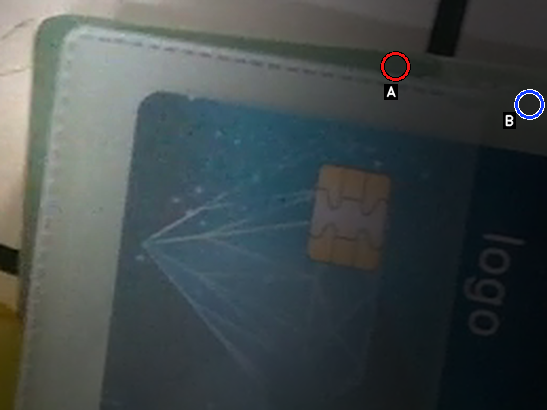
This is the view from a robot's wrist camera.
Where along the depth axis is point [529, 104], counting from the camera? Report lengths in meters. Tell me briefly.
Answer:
Approximately 0.095 m.
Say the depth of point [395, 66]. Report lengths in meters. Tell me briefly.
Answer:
Close to 0.102 m.
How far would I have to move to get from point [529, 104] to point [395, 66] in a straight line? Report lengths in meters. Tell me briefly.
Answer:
roughly 0.017 m
